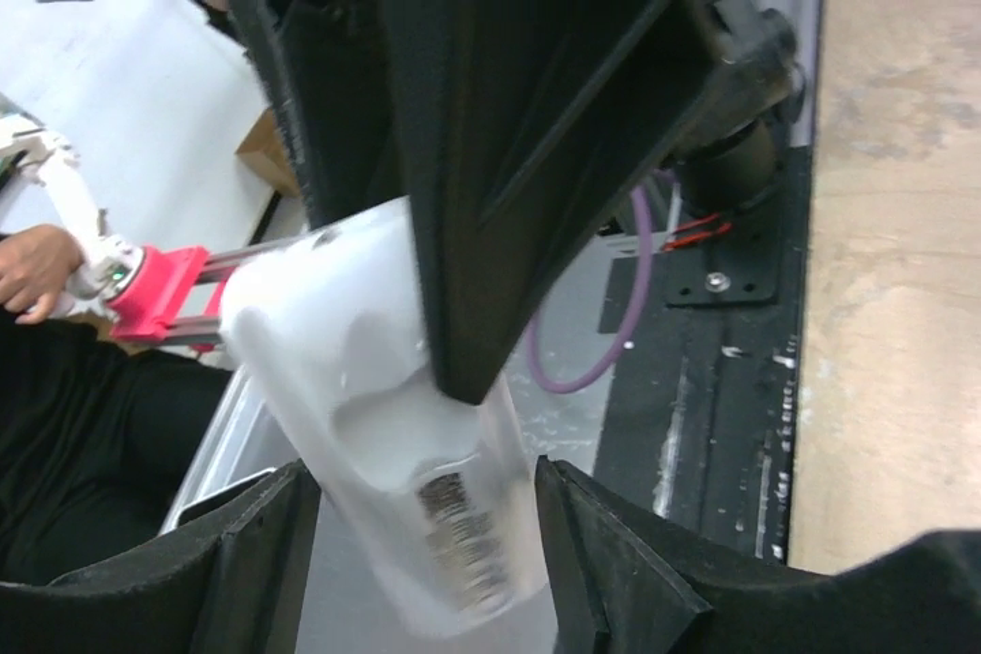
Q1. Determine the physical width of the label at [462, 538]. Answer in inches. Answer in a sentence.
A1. The span of the label at [462, 538] from edge to edge is 0.6 inches.

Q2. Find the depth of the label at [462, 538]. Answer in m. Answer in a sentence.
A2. The label at [462, 538] is at a depth of 0.134 meters.

